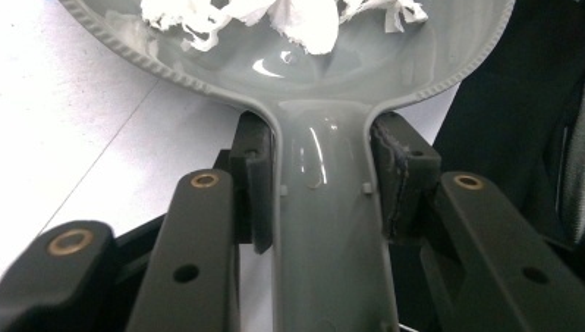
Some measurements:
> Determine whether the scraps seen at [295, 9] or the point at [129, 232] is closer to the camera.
The point at [129, 232]
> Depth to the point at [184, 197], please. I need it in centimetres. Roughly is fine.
Roughly 7 cm
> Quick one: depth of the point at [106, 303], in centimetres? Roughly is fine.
Roughly 6 cm
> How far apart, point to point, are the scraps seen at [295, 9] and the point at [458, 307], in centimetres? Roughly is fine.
Roughly 10 cm
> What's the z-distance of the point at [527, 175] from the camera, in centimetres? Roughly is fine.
Roughly 20 cm
